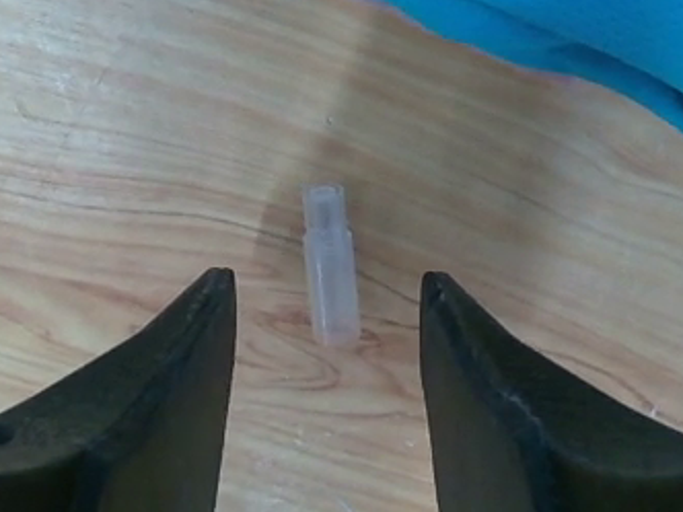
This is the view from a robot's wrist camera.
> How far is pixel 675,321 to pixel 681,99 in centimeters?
6.6cm
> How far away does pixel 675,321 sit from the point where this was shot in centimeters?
16.6cm
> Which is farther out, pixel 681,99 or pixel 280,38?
pixel 280,38
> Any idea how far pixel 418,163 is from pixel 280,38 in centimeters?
3.5cm
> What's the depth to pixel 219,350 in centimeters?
12.5cm
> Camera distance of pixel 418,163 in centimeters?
15.2cm
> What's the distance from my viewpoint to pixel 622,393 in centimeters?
17.6cm
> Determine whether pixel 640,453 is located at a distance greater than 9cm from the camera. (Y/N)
N
